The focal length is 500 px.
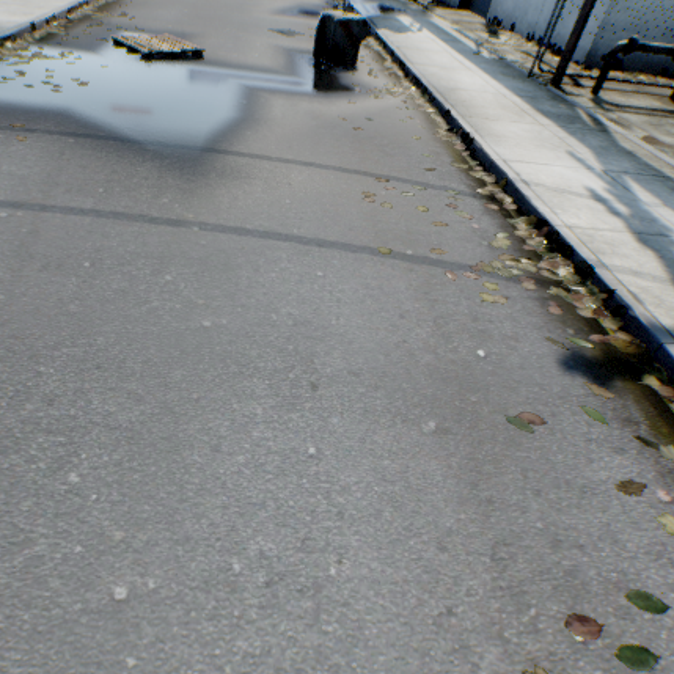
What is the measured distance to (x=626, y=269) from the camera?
16.2ft

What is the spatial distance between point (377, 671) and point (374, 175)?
216 inches

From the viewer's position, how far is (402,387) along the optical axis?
3419 millimetres

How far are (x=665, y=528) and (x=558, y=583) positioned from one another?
799mm

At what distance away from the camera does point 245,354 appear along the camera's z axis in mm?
3378

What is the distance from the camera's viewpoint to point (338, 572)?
7.63 feet

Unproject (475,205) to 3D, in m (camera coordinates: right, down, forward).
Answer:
(1.55, -1.52, 6.12)

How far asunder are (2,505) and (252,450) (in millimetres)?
1265

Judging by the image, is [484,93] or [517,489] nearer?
[517,489]

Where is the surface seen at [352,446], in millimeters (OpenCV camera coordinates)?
(75, 642, 2930)

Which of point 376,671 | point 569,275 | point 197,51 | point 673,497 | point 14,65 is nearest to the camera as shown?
point 376,671

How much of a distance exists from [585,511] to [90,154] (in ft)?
19.0

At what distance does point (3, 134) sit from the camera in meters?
5.58

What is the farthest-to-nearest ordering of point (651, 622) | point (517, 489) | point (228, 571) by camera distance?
point (517, 489)
point (651, 622)
point (228, 571)

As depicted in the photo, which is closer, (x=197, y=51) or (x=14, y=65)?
(x=14, y=65)

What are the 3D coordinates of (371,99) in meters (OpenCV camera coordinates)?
(0.55, -4.20, 9.23)

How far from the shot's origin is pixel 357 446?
2938mm

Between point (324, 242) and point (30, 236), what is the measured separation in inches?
102

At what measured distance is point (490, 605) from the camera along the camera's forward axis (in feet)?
7.76

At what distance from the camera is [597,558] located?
2.69 m

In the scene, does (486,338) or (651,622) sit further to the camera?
(486,338)

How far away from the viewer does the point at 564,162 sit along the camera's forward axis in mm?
7231

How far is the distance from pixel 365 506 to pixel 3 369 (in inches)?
90.4
